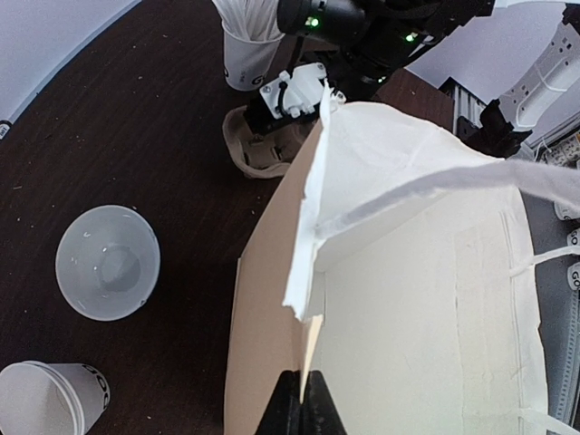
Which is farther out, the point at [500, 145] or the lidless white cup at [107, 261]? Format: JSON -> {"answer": "point at [500, 145]"}
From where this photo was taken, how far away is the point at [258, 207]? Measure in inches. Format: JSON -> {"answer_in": 15.2}
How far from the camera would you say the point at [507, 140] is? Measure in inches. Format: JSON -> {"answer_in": 16.3}
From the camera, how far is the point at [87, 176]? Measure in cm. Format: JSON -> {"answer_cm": 33.5}
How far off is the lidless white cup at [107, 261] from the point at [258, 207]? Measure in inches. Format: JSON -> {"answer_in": 7.8}
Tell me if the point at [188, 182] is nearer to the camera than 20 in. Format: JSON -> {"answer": true}
